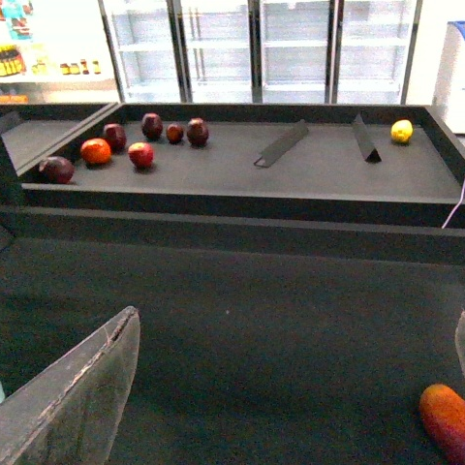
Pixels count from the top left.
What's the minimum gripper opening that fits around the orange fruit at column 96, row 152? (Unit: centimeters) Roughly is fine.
8 cm.

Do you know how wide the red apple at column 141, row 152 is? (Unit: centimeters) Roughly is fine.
7 cm.

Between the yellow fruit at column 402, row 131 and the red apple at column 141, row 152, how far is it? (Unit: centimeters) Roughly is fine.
79 cm.

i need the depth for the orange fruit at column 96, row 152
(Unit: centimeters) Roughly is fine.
111 cm.

